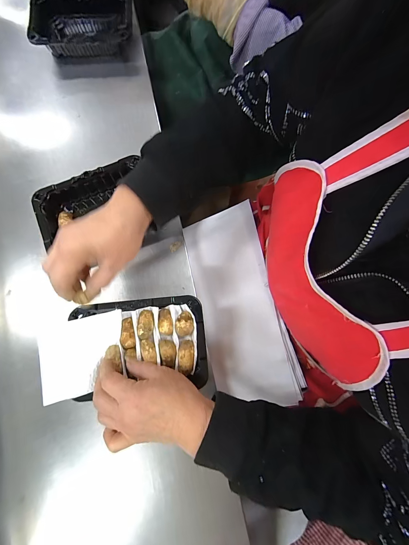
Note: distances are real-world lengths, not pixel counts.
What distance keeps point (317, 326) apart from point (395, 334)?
0.064 meters

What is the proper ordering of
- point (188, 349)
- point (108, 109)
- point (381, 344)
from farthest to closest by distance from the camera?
point (108, 109) > point (188, 349) > point (381, 344)

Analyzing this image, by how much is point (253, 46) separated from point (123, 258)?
1.306ft

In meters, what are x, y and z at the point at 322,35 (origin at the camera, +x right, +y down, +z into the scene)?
(0.107, -0.216, 0.227)

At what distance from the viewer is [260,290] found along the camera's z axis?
42.2 centimetres

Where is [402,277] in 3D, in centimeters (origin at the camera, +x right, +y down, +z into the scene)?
(15.1, 0.4, 19.0)

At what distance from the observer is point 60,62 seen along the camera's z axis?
1.555 feet

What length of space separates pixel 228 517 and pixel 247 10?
79.5 cm

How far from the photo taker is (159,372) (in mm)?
290

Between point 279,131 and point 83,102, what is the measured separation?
393 mm

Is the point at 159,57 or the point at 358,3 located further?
the point at 159,57

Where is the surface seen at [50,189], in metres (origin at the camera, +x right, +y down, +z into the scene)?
(-0.244, -0.132, 0.393)

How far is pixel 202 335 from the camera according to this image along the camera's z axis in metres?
0.345

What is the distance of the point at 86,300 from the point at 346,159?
30.2 cm

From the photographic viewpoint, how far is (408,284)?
0.186m

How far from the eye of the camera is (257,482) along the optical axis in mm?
239

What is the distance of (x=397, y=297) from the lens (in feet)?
0.586

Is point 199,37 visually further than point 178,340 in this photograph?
Yes

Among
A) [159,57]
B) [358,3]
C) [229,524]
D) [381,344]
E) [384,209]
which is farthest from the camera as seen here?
[159,57]

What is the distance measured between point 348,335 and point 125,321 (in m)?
0.266

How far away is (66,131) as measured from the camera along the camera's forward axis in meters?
0.463

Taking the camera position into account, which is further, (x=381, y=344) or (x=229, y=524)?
(x=229, y=524)

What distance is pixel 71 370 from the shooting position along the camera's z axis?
32.5 centimetres
